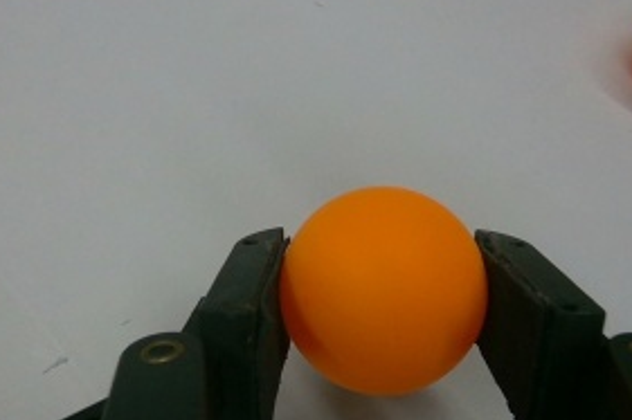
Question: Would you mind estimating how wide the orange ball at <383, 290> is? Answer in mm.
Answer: 35 millimeters

